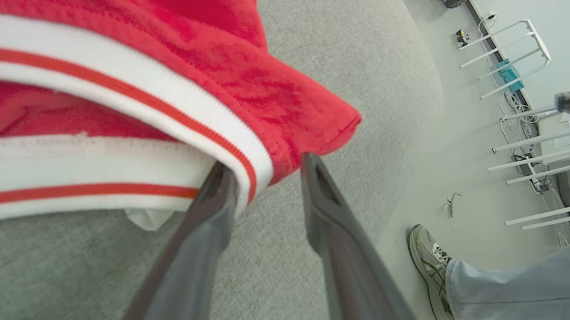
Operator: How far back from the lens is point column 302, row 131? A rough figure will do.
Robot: Approx. 13cm.
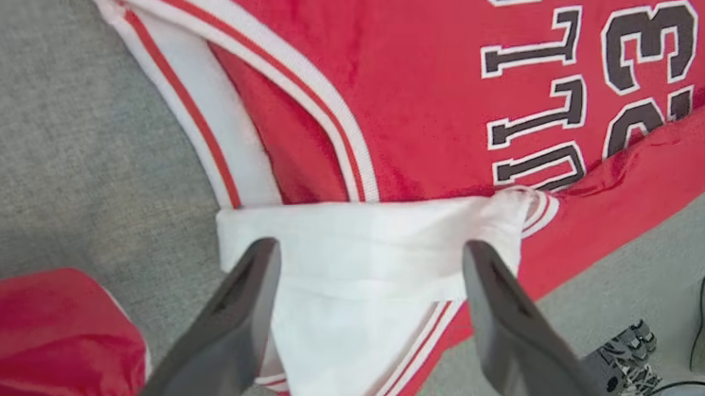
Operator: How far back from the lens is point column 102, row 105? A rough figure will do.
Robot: Approx. 16cm.
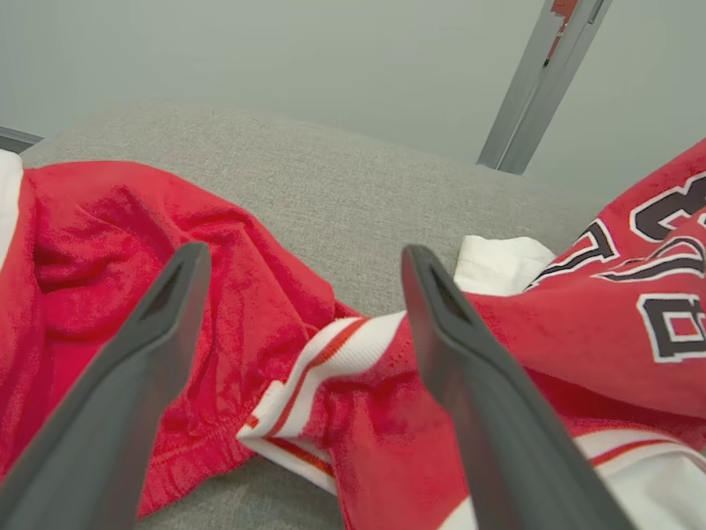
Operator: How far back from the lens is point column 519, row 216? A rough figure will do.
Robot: Approx. 38cm.
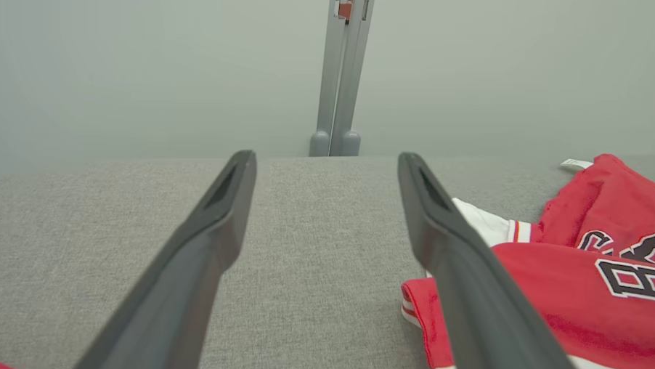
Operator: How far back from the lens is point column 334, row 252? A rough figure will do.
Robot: Approx. 30cm.
